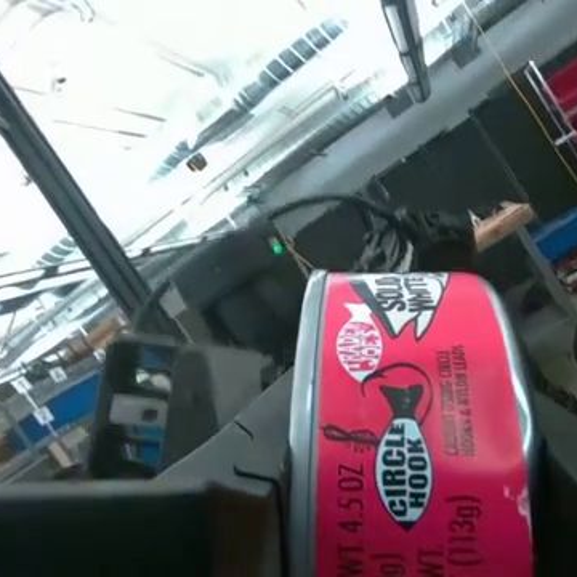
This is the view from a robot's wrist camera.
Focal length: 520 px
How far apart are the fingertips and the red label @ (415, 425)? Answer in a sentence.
That's about 3.8 cm.
